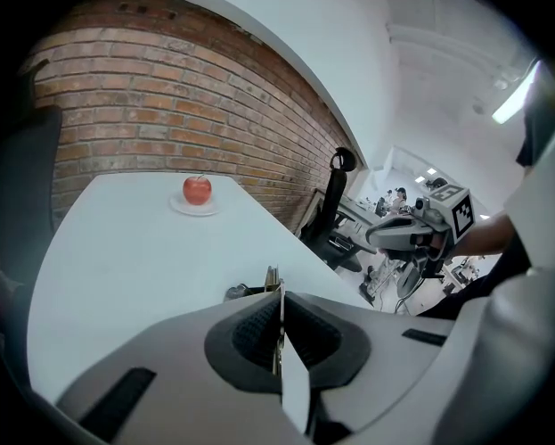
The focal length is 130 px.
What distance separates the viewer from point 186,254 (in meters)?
0.220

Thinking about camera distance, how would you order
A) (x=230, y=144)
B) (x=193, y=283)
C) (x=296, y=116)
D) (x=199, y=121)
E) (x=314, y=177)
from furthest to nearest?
(x=314, y=177)
(x=296, y=116)
(x=230, y=144)
(x=199, y=121)
(x=193, y=283)

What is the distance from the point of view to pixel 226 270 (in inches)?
9.04

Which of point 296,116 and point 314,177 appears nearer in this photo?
point 296,116

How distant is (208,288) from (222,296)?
25 mm

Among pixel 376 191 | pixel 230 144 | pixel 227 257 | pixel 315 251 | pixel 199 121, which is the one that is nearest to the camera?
pixel 227 257

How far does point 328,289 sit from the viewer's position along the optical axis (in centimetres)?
27.5

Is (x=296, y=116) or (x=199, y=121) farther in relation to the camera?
(x=296, y=116)

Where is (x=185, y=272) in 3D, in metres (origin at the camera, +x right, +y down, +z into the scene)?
(-0.153, 0.082, 0.192)

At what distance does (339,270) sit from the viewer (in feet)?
5.791

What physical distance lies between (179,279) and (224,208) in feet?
0.860

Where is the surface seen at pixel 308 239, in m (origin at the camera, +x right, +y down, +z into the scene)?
(0.252, 0.137, 1.067)

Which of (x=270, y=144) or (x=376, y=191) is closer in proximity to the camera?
(x=270, y=144)

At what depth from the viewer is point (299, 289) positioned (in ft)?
0.824

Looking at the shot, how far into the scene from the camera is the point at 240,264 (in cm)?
25.3

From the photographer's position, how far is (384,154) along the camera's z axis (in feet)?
6.273

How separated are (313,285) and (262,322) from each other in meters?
0.225

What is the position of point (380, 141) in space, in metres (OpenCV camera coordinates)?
(1.723, -1.381, 1.726)

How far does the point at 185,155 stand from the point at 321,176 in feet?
4.122

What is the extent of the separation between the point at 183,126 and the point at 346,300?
0.802 m

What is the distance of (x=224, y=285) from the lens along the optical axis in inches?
7.99

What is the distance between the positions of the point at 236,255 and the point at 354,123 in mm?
1411

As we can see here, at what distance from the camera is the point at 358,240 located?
0.849 m
